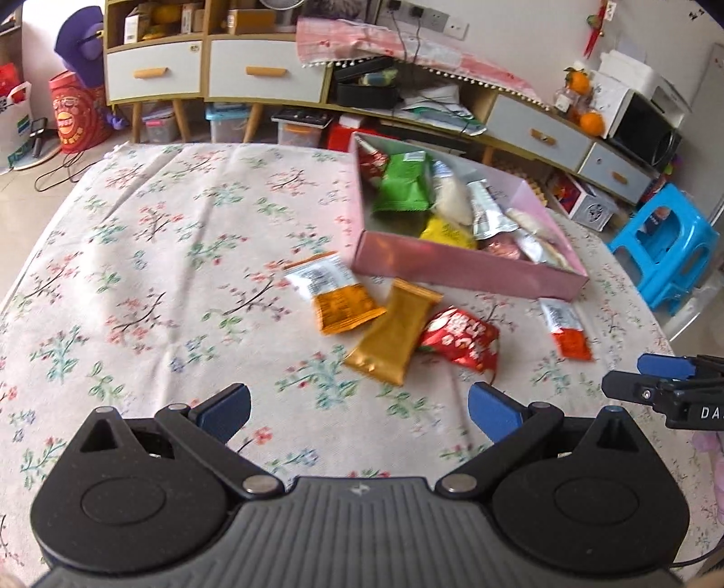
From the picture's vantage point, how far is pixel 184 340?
203 mm

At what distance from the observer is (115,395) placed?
167mm

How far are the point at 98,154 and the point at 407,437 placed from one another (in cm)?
133.7

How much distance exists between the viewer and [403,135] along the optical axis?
99.6 centimetres

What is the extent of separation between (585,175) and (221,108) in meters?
1.402

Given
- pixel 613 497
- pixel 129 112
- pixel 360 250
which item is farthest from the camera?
pixel 129 112

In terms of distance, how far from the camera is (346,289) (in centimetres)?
24.6

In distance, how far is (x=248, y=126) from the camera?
958 mm

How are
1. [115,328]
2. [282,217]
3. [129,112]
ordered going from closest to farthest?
1. [115,328]
2. [282,217]
3. [129,112]

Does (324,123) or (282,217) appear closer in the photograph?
(282,217)

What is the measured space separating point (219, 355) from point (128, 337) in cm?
7.0

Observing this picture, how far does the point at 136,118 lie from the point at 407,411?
1262 mm

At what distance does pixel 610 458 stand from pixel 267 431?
0.172 m

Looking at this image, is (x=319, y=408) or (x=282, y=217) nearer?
(x=319, y=408)

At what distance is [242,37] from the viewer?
688 millimetres

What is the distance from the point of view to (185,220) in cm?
27.3

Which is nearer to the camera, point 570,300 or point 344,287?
point 344,287

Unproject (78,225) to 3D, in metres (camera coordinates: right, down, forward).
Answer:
(-0.281, -0.082, 0.241)

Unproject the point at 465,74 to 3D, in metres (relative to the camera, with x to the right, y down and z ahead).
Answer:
(0.328, -0.720, 0.821)

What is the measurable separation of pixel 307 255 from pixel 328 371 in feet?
0.352

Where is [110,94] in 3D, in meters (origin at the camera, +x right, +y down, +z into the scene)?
(-0.837, -0.717, 0.721)

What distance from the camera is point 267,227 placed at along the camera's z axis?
0.946ft

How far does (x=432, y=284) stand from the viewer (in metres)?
0.291
